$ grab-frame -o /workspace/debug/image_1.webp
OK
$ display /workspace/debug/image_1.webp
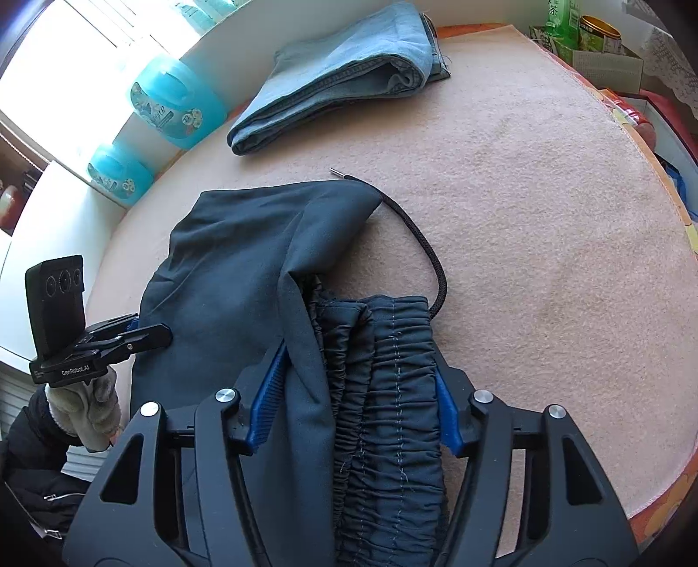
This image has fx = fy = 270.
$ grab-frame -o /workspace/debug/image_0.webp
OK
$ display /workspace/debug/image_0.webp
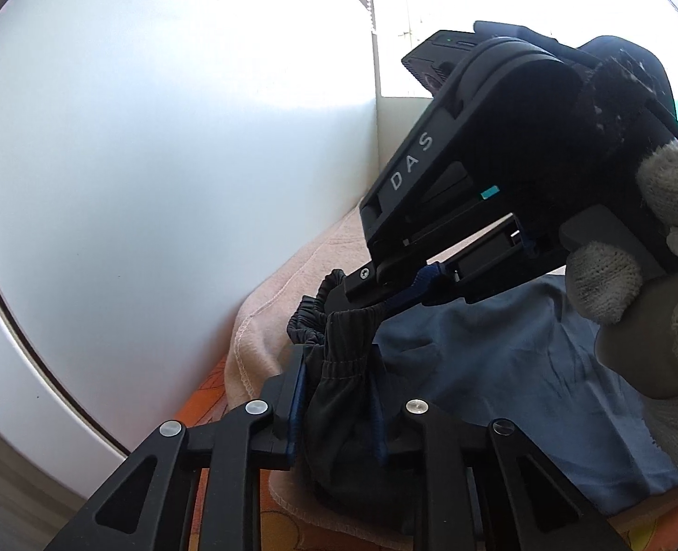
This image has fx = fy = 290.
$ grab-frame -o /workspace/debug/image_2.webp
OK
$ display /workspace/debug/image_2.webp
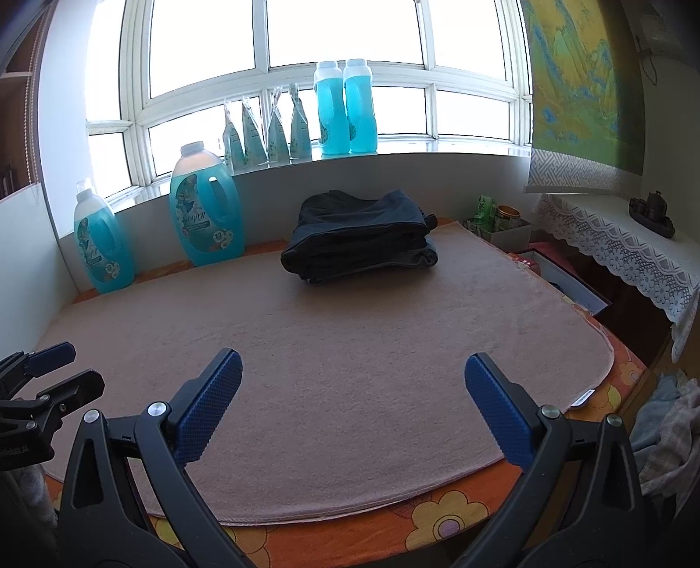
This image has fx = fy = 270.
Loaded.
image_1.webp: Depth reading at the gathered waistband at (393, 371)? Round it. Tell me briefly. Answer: About 4 inches.
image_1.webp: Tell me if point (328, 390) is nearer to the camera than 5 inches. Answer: yes
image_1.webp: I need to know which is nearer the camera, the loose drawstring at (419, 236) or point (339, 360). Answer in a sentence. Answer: The closer one is point (339, 360).
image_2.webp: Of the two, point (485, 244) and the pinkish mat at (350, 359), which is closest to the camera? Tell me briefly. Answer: The pinkish mat at (350, 359), I think.
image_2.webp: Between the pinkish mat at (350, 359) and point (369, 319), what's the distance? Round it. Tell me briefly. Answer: roughly 3 inches
